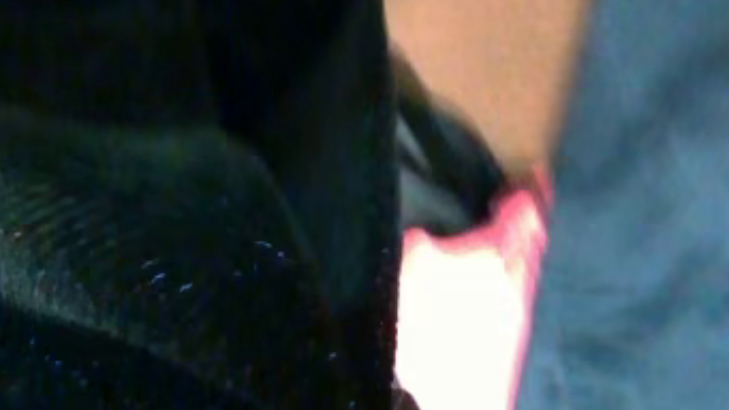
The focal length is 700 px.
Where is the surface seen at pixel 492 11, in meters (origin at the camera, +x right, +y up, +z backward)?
(0.051, 0.077, -0.276)

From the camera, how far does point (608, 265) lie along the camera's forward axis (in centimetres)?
28.6

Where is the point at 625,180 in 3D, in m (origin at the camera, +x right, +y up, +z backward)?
(0.106, 0.010, -0.283)

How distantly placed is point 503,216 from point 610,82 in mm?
70

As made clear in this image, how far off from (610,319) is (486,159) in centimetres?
8.4

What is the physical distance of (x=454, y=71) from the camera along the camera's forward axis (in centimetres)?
28.1

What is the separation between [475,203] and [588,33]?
83 millimetres

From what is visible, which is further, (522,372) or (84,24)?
(522,372)

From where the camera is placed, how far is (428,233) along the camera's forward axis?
0.291 metres

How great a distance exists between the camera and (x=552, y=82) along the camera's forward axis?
28.4cm

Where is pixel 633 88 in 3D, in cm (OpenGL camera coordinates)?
(10.9, 4.7, -28.0)

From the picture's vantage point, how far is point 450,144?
0.946ft

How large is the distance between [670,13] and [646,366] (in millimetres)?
144

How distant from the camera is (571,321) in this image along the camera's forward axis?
28.9cm

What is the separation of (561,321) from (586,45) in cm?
11.3

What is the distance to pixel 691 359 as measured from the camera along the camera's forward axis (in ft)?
0.952

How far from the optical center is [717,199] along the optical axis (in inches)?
11.00

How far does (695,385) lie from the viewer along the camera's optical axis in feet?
0.959

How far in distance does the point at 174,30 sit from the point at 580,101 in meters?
0.163
